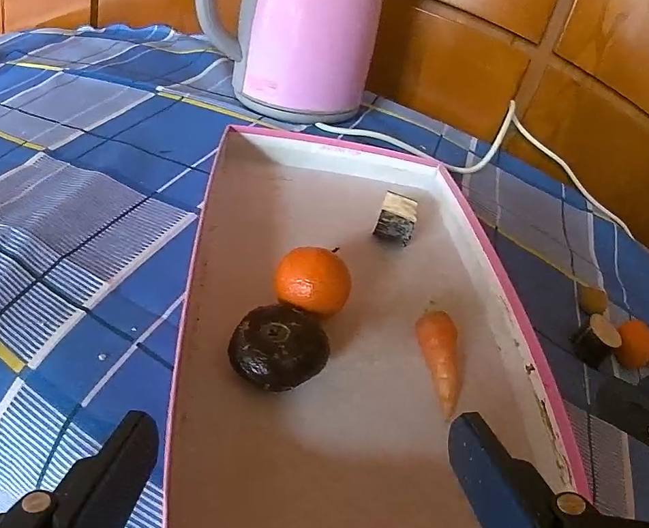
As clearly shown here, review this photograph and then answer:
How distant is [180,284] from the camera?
0.221m

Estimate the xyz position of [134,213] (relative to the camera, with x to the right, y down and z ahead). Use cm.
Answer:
(-12.6, -3.5, 25.9)

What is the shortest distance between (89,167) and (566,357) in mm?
392

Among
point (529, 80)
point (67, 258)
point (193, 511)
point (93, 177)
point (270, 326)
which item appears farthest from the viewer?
point (529, 80)

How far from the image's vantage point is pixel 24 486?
5.16 inches

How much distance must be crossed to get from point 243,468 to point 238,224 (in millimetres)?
159

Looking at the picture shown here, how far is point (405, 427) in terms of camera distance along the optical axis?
0.187 m

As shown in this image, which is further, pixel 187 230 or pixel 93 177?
pixel 93 177

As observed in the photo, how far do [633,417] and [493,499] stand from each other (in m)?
0.092

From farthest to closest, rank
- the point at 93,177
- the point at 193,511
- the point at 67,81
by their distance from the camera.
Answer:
1. the point at 67,81
2. the point at 93,177
3. the point at 193,511

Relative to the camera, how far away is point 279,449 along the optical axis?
0.165 meters

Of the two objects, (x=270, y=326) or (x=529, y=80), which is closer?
(x=270, y=326)

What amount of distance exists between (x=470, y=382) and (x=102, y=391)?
0.189m

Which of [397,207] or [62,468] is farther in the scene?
[397,207]

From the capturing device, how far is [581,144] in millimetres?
479

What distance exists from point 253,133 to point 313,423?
23.1 centimetres

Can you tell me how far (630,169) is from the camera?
462 millimetres

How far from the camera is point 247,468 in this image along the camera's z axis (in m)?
0.155

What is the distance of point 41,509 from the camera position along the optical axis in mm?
57

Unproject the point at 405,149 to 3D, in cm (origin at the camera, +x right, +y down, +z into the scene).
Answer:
(8.3, -11.9, 41.5)

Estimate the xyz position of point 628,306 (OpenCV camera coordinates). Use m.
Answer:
(0.315, 0.036, 0.348)

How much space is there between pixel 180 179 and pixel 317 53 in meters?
0.184

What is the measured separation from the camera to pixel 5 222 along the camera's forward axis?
222mm
